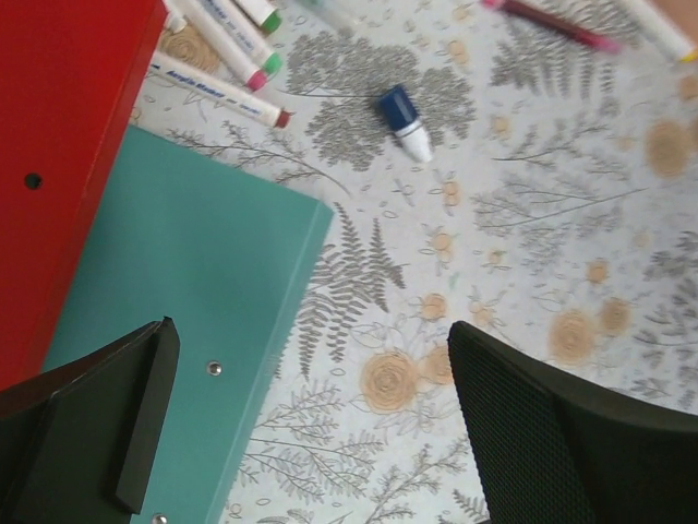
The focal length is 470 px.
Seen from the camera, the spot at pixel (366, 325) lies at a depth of 30.1 cm.
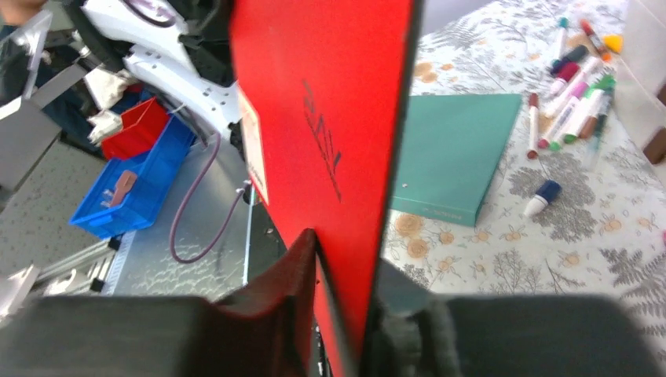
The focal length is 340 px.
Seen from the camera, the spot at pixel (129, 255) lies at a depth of 74.8 cm.
